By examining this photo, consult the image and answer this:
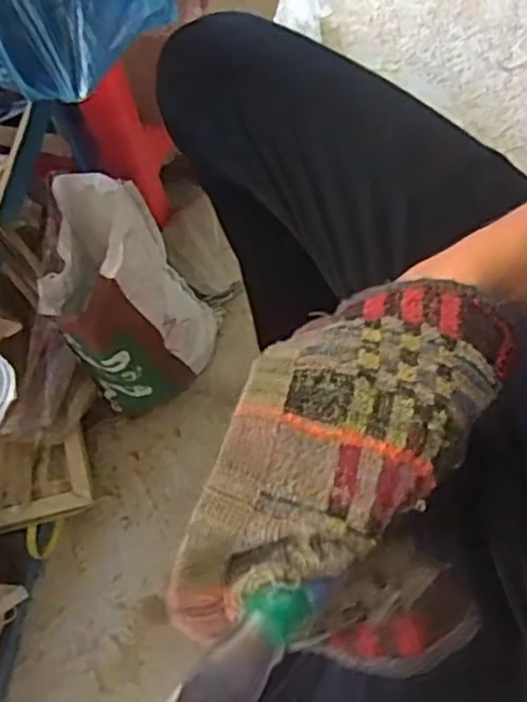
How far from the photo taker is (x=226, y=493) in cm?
24.4

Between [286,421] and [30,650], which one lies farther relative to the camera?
[30,650]

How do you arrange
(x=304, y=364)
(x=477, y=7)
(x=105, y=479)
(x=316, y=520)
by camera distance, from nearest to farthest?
(x=316, y=520)
(x=304, y=364)
(x=105, y=479)
(x=477, y=7)

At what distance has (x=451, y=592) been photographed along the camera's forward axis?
30.3 cm

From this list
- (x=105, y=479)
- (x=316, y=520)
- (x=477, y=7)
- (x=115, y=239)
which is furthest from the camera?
(x=477, y=7)

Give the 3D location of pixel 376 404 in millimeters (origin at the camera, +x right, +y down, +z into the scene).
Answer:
(42, 20, 271)

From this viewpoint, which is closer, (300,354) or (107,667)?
(300,354)

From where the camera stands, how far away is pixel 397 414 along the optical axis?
27.0 centimetres

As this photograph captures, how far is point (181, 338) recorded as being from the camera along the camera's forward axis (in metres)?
0.96

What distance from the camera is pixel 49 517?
970 mm

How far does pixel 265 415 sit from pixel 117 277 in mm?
548

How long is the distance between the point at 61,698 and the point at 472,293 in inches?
36.36

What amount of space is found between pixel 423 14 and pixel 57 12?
100.9 centimetres

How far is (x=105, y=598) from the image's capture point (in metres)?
1.01

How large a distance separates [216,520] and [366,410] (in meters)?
0.07

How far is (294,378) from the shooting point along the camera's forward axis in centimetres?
27.8

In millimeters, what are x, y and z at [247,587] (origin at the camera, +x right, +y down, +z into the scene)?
(-5, 79, 241)

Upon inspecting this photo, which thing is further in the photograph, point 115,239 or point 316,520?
point 115,239

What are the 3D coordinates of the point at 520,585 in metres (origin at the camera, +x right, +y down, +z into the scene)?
(0.156, 0.143, 0.440)

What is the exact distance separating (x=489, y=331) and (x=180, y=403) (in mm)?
797

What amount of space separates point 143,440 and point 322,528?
2.887ft

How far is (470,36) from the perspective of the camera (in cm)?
124.6

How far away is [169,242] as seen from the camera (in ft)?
3.54
